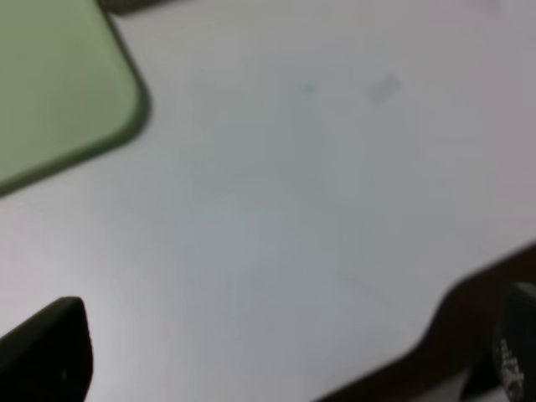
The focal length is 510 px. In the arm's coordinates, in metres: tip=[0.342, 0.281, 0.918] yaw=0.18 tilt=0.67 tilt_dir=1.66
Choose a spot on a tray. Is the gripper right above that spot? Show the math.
Tray: pixel (50, 84)
Where the gripper would land: (254, 336)
Offset right in the image ~ -0.137 m
Offset up in the image ~ 0.166 m
Image right, in the arm's axes = (cos(yaw), sin(yaw)) = (cos(0.18), sin(0.18)) = (0.984, 0.179)
Image up, in the arm's axes = (-sin(yaw), cos(yaw)) = (-0.179, 0.984)
Move = offset right * image right + offset up * image up = -0.137 * (0.984, 0.179) + 0.166 * (-0.179, 0.984) = (-0.165, 0.139) m
New position = tip + move = (0.342, 0.281) + (-0.165, 0.139) = (0.177, 0.420) m
Distance to move = sqrt((-0.165)**2 + 0.139**2) = 0.216 m
Lined up (within 0.02 m)? 0.216 >= 0.02, so no
